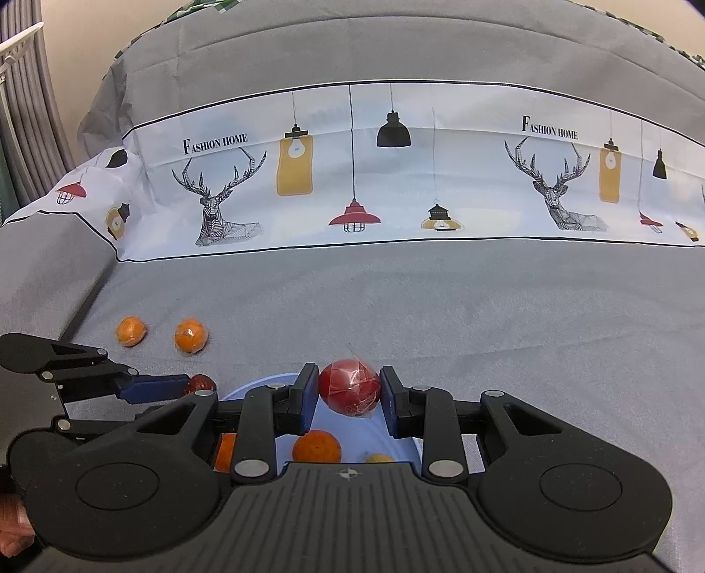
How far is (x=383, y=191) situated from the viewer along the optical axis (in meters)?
0.526

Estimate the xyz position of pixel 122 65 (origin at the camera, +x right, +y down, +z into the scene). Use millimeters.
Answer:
(-483, -489, 438)

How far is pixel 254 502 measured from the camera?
4.7cm

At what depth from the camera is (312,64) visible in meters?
0.453

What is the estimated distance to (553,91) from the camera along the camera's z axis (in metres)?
0.423

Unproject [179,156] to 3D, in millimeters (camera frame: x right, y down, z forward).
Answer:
(-327, -266, 527)

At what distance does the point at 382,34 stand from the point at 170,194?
49.3cm

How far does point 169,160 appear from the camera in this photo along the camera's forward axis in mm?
529

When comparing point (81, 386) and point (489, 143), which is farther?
point (489, 143)

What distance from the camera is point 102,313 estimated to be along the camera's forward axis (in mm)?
402

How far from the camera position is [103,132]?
57.4 centimetres

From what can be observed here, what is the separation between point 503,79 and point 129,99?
2.303 ft

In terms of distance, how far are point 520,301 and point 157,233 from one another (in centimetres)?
62.3

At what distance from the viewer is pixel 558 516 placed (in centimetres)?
3.8

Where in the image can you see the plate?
(246,388)

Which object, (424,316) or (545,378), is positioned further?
(424,316)

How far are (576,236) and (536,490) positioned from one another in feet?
1.770

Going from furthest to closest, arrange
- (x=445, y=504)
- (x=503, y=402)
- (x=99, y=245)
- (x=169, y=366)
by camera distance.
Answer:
(x=99, y=245) > (x=169, y=366) > (x=503, y=402) > (x=445, y=504)
